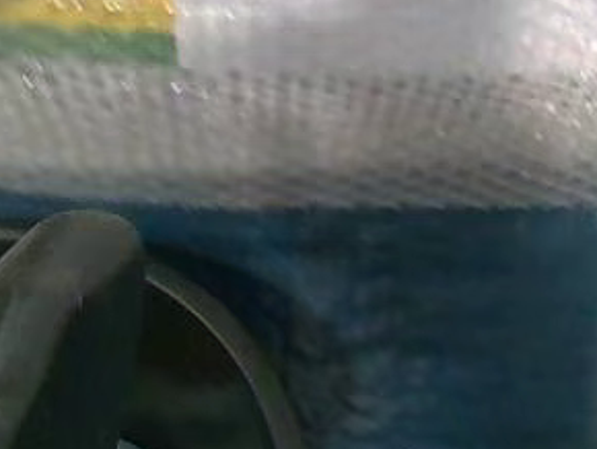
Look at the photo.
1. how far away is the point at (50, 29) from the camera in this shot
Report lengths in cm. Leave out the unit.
24.4
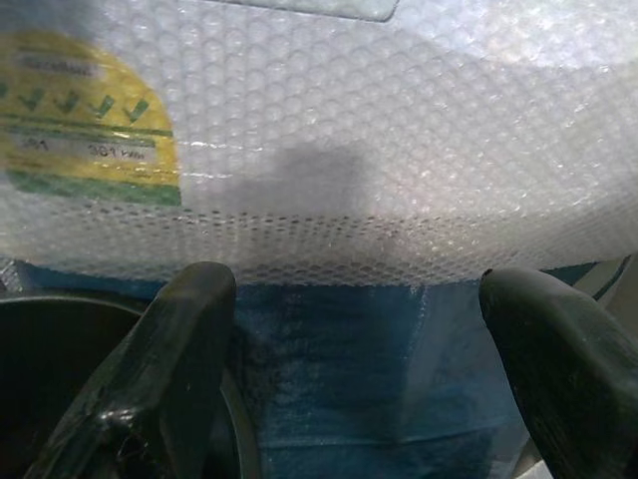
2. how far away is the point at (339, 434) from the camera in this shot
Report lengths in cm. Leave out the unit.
40.1
